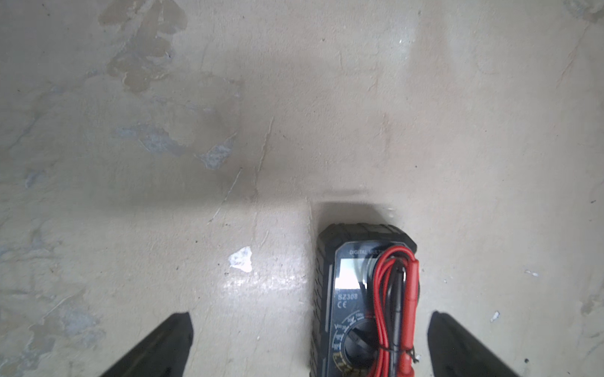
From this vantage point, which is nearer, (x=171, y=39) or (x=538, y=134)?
(x=171, y=39)

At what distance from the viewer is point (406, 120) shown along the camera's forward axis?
180 mm

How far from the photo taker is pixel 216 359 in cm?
18.2

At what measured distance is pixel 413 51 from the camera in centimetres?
17.5

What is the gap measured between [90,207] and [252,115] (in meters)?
0.112

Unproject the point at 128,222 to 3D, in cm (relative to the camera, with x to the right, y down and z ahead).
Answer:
(-10.8, 2.0, 16.3)

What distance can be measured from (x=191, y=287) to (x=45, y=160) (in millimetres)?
110

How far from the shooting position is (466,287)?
0.204 metres

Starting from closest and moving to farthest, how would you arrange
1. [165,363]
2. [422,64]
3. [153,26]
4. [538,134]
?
[165,363]
[153,26]
[422,64]
[538,134]

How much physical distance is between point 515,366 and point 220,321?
0.864ft

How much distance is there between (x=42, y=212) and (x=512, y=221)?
0.335 m

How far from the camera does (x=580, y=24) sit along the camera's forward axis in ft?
0.626

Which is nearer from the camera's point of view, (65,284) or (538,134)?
(65,284)

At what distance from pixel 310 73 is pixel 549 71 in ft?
0.650

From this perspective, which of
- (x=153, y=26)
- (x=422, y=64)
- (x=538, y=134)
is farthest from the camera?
(x=538, y=134)

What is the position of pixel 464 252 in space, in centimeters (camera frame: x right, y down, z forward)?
(13.4, 4.9, 20.0)

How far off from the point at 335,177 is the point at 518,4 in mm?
189

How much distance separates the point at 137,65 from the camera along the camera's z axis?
15.3cm

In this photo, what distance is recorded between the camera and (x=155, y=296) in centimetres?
17.0

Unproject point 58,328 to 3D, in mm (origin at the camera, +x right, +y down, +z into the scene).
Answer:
(-151, 82, 164)

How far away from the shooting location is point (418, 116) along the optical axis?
181 millimetres

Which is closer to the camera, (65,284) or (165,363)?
(165,363)

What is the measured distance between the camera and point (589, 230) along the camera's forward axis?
0.216m
